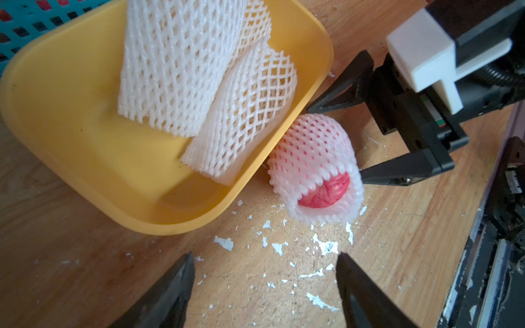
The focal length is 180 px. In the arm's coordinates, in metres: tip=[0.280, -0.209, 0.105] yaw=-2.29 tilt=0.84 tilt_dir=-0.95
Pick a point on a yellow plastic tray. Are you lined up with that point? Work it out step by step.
Yellow plastic tray: at (115, 158)
Spot straight below the gripper: (242, 246)
Gap right in the picture ≈ -0.119 m
Gap up in the picture ≈ 0.071 m
Picture right, in the arm's axes = (cos(yaw), sin(yaw)) = (cos(-2.29), sin(-2.29)) = (-0.659, -0.752)
Picture up, in the arm's axes = (-sin(yaw), cos(yaw)) = (0.752, -0.659)
Move = gap right · picture right + gap up · picture up = -0.119 · (-0.659, -0.752) + 0.071 · (0.752, -0.659) = (0.132, 0.043) m
New position = tip + move = (0.280, -0.209) + (0.132, 0.043) = (0.412, -0.166) m
Distance to move = √(0.132² + 0.043²) = 0.139 m
Lined up (within 0.02 m)? 0.139 ≥ 0.02, so no
